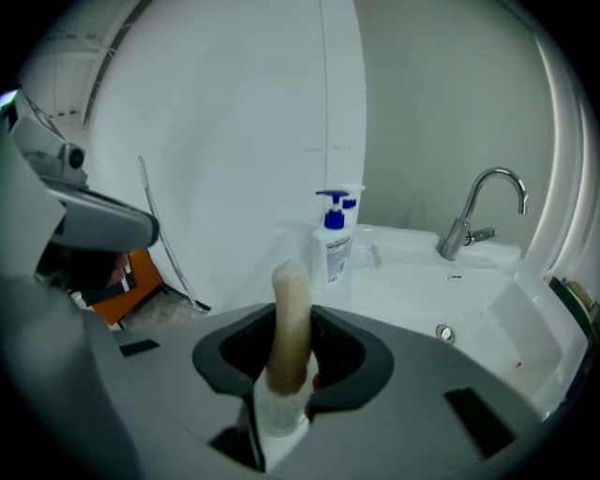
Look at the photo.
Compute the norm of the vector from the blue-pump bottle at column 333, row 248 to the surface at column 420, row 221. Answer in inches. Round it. 21
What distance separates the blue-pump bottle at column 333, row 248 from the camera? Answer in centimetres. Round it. 21
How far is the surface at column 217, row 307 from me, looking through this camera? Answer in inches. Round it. 8
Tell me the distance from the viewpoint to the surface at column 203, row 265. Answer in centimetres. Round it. 68
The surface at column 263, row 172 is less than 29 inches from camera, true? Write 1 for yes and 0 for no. 1
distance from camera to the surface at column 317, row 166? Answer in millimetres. 334
